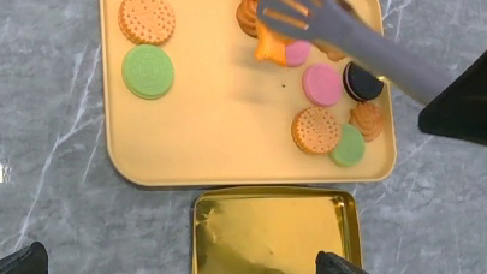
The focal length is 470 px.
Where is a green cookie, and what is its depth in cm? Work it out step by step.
Position in the image: (147, 67)
Endpoints: (128, 52), (167, 90)
Size in the image = √((167 − 128)² + (90 − 52)²) = 54 px
Actual size ≈ 4.4 cm
Depth = focal length × actual size / size in the image = 470 × 4.4 / 54 = 38.3 cm
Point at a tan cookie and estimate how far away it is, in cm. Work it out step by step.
Position in the image: (147, 17)
Endpoints: (118, 15), (174, 19)
Size in the image = √((174 − 118)² + (19 − 15)²) = 56 px
Actual size ≈ 4.8 cm
Depth = focal length × actual size / size in the image = 470 × 4.8 / 56 = 40.3 cm
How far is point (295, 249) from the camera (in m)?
0.444
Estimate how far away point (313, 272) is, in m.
0.450
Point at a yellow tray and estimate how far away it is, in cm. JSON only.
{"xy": [260, 236], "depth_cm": 43.0}
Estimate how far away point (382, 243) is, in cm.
49.3
